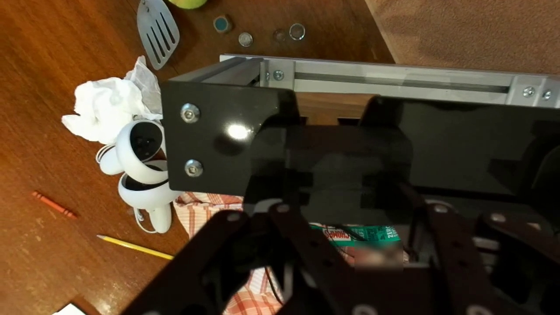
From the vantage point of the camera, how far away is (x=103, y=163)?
0.502m

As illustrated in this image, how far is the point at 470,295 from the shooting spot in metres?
0.074

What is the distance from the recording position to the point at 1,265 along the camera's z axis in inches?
24.66

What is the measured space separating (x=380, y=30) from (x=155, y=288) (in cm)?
43.1

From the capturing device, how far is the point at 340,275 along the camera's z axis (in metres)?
0.082

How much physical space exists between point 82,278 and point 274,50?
567 mm

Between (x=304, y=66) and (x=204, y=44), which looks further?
(x=204, y=44)

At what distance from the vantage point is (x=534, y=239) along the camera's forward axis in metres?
0.105

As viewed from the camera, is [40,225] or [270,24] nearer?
[270,24]

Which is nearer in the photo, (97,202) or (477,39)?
(477,39)

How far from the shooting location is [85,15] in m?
0.448

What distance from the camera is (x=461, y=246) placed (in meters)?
0.095

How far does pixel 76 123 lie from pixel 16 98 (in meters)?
0.110

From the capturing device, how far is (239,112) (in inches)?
8.26

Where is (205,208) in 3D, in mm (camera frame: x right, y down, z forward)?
(-127, 83, 534)

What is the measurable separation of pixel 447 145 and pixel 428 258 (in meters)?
0.125

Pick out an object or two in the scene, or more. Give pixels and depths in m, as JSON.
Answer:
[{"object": "wooden roller", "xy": [334, 105], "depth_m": 0.288}]

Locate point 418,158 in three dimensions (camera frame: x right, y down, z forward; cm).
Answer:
(9.0, 0.0, 21.2)
